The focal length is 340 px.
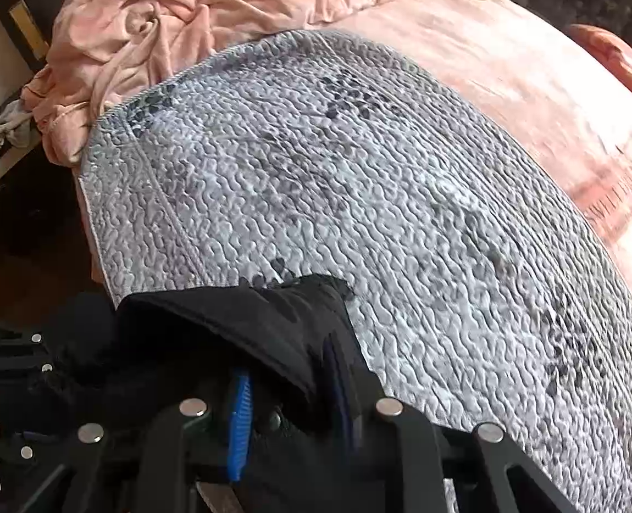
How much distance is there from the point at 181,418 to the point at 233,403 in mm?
15

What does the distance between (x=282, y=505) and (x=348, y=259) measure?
1.131 feet

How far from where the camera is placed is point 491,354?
0.42 metres

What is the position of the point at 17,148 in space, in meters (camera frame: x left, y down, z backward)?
(0.937, -0.356, -0.715)

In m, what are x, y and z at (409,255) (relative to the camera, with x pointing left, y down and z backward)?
(-0.138, -0.002, -0.483)

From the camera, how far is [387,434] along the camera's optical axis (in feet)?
0.24

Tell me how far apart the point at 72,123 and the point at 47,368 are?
2.058ft

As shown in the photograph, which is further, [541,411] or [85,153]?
[85,153]

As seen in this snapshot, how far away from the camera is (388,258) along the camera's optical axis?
0.48 meters

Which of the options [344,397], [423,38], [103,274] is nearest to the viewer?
[344,397]

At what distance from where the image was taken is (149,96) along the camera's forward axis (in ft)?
1.92

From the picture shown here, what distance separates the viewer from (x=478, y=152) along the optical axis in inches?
22.36

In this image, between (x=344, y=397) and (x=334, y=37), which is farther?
(x=334, y=37)

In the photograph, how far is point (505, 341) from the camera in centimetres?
42.6

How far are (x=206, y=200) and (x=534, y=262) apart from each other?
55.9 centimetres

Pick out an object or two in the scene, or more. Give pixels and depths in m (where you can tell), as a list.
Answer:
- bedspread (399, 232): 0.499 m
- pants (278, 336)
- pink sheet (591, 133)

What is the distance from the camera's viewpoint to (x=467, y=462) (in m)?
0.07

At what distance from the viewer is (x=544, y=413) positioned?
377 mm
